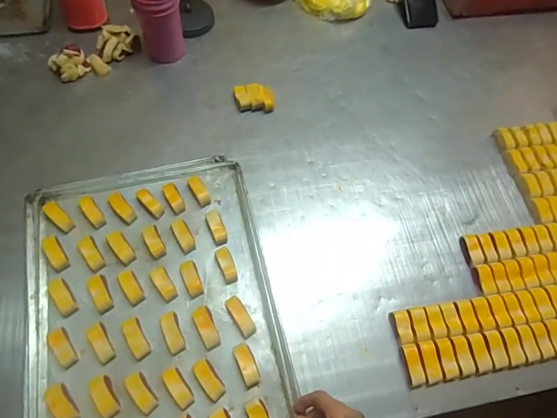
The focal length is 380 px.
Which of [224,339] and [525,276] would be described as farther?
[525,276]

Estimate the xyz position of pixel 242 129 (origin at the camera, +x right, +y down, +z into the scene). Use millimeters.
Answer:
(-72, -156, 746)

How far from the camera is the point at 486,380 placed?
1.867ft

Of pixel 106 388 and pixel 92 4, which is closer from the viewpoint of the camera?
pixel 106 388

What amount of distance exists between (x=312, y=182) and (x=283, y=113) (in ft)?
0.558

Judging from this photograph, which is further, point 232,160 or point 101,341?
point 232,160

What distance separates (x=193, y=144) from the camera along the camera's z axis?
28.62 inches

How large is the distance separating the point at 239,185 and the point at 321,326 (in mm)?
274

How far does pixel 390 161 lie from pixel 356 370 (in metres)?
0.392

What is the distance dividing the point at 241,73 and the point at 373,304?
1.717ft

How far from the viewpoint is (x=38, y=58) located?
2.563ft

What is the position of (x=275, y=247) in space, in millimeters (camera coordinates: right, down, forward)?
(-7, 67, 647)

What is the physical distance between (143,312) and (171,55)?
1.737ft

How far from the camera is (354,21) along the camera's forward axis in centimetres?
89.3

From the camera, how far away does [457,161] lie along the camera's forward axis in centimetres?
73.8

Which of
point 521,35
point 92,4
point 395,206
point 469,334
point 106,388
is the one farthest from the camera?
point 521,35

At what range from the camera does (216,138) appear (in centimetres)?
73.5

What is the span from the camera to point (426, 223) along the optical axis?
67.4 cm

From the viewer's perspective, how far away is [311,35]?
0.863 meters

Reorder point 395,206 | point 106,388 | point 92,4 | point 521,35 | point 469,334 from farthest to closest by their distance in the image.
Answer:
1. point 521,35
2. point 92,4
3. point 395,206
4. point 469,334
5. point 106,388

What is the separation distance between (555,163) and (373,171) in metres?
0.344

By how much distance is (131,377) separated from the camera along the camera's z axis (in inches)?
19.52

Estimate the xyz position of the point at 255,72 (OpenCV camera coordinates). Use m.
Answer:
(-0.049, -0.283, 0.793)
